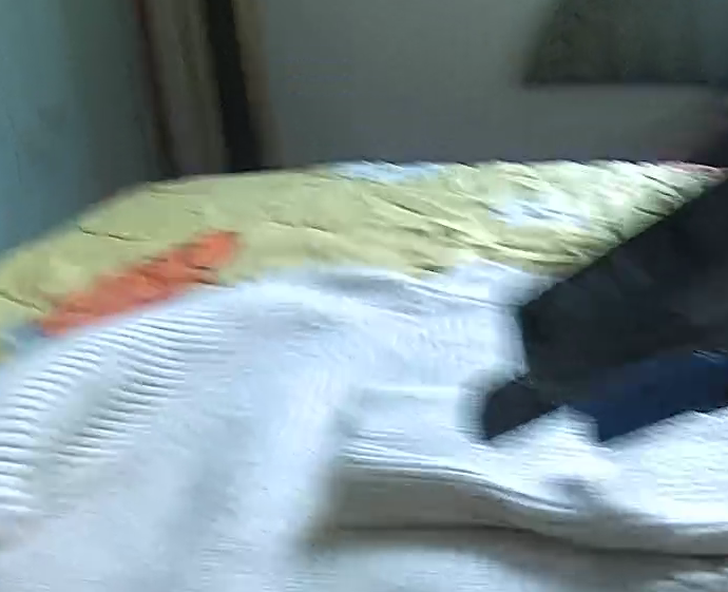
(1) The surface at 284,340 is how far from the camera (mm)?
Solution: around 342mm
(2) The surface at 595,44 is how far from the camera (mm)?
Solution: around 1355mm
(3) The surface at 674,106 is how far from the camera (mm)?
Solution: around 1364mm
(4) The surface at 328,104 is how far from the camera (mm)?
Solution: around 1459mm
